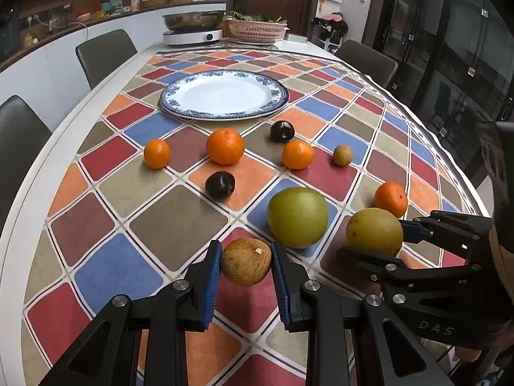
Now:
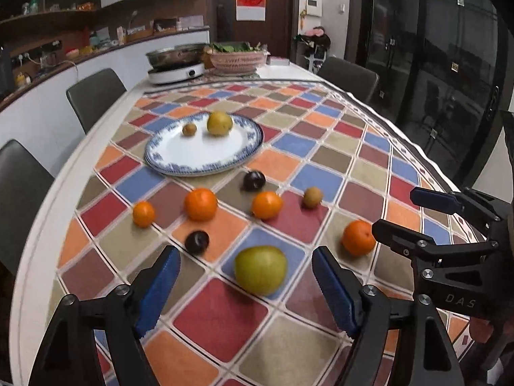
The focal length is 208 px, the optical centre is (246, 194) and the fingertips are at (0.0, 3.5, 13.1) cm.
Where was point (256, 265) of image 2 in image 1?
[299, 209]
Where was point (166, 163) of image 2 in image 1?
[184, 109]
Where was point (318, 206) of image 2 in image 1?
[347, 166]
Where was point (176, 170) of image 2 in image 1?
[196, 115]
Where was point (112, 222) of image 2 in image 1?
[118, 165]
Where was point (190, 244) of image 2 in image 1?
[212, 186]
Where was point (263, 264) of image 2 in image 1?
[307, 208]
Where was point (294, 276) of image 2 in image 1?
[328, 233]
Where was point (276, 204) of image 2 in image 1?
[309, 155]
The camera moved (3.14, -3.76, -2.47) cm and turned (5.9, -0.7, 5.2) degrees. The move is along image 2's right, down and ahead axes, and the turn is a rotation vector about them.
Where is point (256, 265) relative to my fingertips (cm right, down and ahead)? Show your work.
Match in image 1: (299, 209)
Lens distortion: small
With the camera's turn undone = (299, 209) rotated by (-5.9, 0.7, -5.2) degrees = (304, 226)
Disparity in x = 304 - 256 = 48 px
Pixels from centre = 304 - 246 = 58 px
Depth = (focal length * move right - pixels from centre * move ahead) / disparity = (208 * 3.14 - 58 * (-2.47)) / 48 = (653.12 - (-143.26)) / 48 = 796.38 / 48 = 16.6 cm
Right of the camera ≈ 0.9 cm
Down from the camera ≈ 6.0 cm
From the fingertips = (right, down, depth) - fingertips = (0.9, 6.0, 16.6) - (0.0, 3.5, 13.1) = (0.9, 2.5, 3.5) cm
Between the fingers? no
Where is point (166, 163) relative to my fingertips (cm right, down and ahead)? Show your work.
Match in image 1: (184, 109)
Lens distortion: too large to triangulate
Depth by eye ≈ 31.3 cm
Right of the camera ≈ -12.8 cm
Down from the camera ≈ -4.9 cm
From the fingertips = (right, down, depth) - fingertips = (-12.8, -4.9, 31.3) - (0.0, 3.5, 13.1) = (-12.8, -8.4, 18.2) cm
Between the fingers? no
